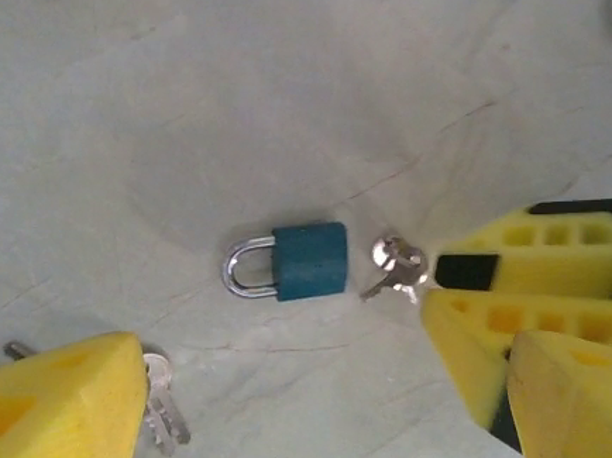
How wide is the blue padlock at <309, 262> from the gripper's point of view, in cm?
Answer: In reality, the blue padlock at <309, 262> is 2.4 cm wide.
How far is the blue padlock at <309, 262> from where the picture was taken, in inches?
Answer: The range from the camera to the blue padlock at <309, 262> is 7.2 in.
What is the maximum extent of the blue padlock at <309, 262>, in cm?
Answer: Tip to tip, the blue padlock at <309, 262> measures about 4.2 cm.
